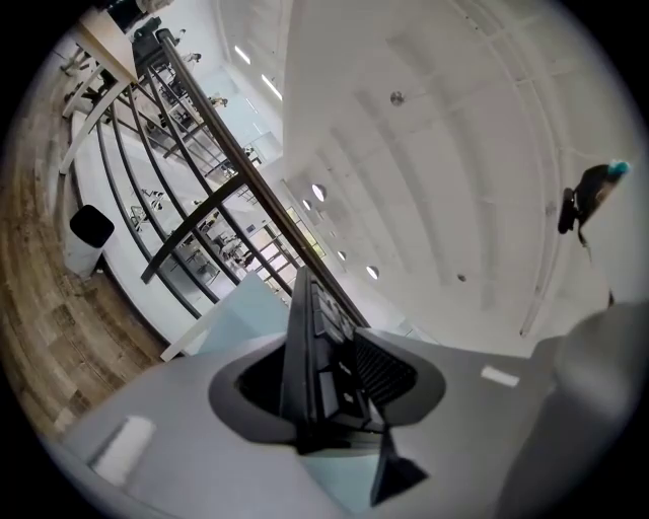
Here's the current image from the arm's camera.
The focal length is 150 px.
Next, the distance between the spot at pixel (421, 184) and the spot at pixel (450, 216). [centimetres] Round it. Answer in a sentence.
Measured in 3D, the distance from the spot at pixel (421, 184) to the spot at pixel (450, 216) is 85 centimetres.
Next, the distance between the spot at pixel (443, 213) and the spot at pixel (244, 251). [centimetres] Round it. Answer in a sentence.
Measured in 3D, the distance from the spot at pixel (443, 213) to the spot at pixel (244, 251) is 735 centimetres.
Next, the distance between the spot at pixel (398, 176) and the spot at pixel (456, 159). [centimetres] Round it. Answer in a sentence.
Measured in 3D, the distance from the spot at pixel (398, 176) to the spot at pixel (456, 159) is 136 centimetres.
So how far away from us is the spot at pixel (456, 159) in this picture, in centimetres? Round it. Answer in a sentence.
The spot at pixel (456, 159) is at a depth of 166 centimetres.
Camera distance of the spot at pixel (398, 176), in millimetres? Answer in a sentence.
The estimated depth of the spot at pixel (398, 176) from the camera is 2915 millimetres.
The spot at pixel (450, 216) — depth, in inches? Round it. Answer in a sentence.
Looking through the camera, the spot at pixel (450, 216) is about 96 inches away.
